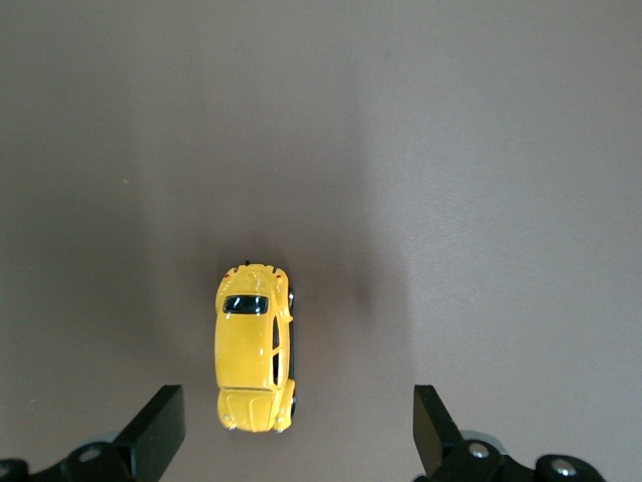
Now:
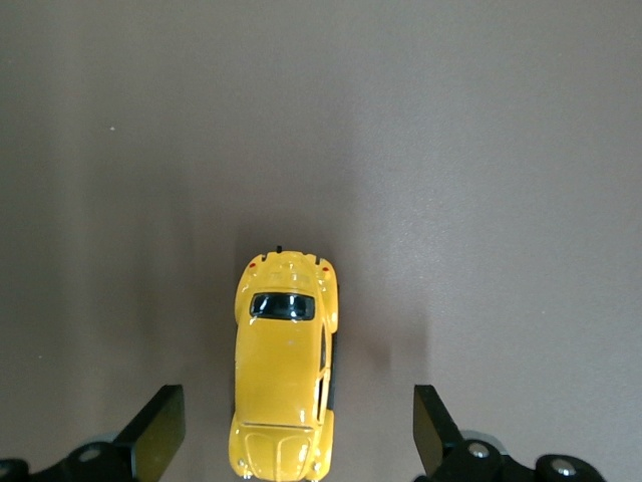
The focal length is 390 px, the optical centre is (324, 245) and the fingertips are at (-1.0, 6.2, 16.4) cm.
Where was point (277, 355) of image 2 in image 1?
[243, 339]
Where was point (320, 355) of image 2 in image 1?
[272, 339]
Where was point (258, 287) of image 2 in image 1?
[230, 292]
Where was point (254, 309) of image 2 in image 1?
[226, 308]
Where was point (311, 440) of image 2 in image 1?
[273, 400]
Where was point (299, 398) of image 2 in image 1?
[260, 369]
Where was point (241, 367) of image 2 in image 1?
[219, 349]
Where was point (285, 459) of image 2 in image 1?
[255, 414]
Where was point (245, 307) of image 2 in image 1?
[220, 306]
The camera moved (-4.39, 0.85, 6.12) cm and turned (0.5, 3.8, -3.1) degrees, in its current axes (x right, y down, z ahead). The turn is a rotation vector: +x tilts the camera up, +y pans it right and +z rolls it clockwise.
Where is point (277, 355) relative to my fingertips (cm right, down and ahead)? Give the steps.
In image 1: (243, 339)
Lens distortion: small
With the camera's turn undone = (243, 339) rotated by (-0.5, -3.8, 3.1) degrees = (210, 339)
Disparity in x = 210 − 277 = -67 px
Pixels from centre = 210 − 324 = -114 px
Depth = (focal length × move right − pixels from centre × move ahead) ÷ disparity = (390 × (-4.39) − (-114) × 6.12) ÷ (-67) = (-1712.1 − (-697.68)) ÷ (-67) = -1014.42 ÷ (-67) = 15.1 cm
Right of the camera = (x − centre x) × depth ÷ focal length = (277 − 324) × 15.1 ÷ 390 = -1.8 cm
Down from the camera = (y − centre y) × depth ÷ focal length = (355 − 245) × 15.1 ÷ 390 = 4.3 cm
From the fingertips = (right, down, depth) − fingertips = (-1.8, 4.3, 15.1) − (-1.0, 6.2, 16.4) = (-0.8, -1.9, -1.3) cm
Between the fingers? no
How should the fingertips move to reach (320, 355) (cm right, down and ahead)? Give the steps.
In image 1: (272, 339)
Lens distortion: small
With the camera's turn undone = (272, 339) rotated by (-0.5, -3.8, 3.1) degrees = (240, 340)
Disparity in x = 240 − 320 = -80 px
Pixels from centre = 240 − 324 = -84 px
Depth = (focal length × move right − pixels from centre × move ahead) ÷ disparity = (390 × (-4.39) − (-84) × 6.12) ÷ (-80) = (-1712.1 − (-514.08)) ÷ (-80) = -1198.02 ÷ (-80) = 15.0 cm
Right of the camera = (x − centre x) × depth ÷ focal length = (320 − 324) × 15.0 ÷ 390 = -0.2 cm
Down from the camera = (y − centre y) × depth ÷ focal length = (355 − 245) × 15.0 ÷ 390 = 4.2 cm
From the fingertips = (right, down, depth) − fingertips = (-0.2, 4.2, 15.0) − (-1.0, 6.2, 16.4) = (0.8, -2.0, -1.4) cm
Between the fingers? no
